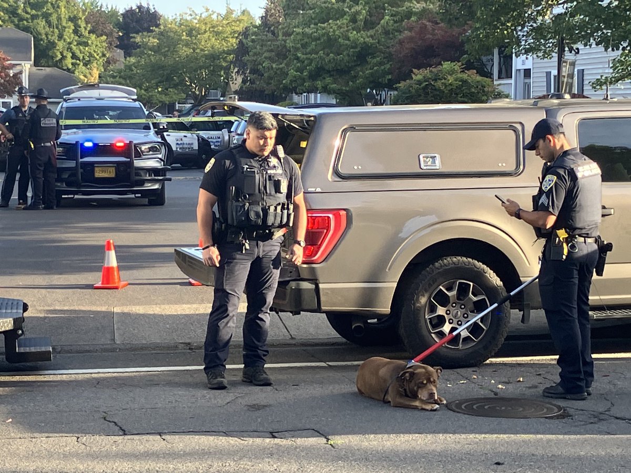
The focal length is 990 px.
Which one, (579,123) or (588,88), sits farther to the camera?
(588,88)

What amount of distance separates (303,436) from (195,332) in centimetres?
314

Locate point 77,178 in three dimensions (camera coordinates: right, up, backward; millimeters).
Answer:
(-3992, 966, -16625)

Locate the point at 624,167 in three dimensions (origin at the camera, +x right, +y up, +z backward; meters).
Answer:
(2.26, 0.50, -7.25)

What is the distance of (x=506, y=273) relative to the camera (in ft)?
23.9

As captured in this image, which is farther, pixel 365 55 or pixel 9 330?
pixel 365 55

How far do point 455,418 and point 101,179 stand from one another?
39.2ft

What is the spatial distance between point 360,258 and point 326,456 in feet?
6.62

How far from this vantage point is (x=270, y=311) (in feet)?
23.3

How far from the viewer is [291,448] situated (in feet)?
17.0

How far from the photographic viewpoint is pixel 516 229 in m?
7.00

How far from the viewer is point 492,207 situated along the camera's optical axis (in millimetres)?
6930

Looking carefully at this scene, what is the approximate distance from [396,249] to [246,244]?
1.08 m

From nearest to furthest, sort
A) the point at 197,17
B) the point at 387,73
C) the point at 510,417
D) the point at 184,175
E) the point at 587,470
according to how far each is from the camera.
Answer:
1. the point at 587,470
2. the point at 510,417
3. the point at 184,175
4. the point at 387,73
5. the point at 197,17

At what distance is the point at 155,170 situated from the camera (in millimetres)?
17078

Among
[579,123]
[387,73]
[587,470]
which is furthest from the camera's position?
[387,73]

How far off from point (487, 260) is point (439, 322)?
0.62 metres

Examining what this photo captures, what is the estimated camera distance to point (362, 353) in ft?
25.7

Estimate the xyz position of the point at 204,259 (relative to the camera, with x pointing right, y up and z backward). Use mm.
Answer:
(-722, -152, -6430)

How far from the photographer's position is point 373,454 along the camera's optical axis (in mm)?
5066

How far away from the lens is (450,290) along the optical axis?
6992 mm

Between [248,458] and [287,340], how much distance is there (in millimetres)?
3304

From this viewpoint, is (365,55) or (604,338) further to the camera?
(365,55)
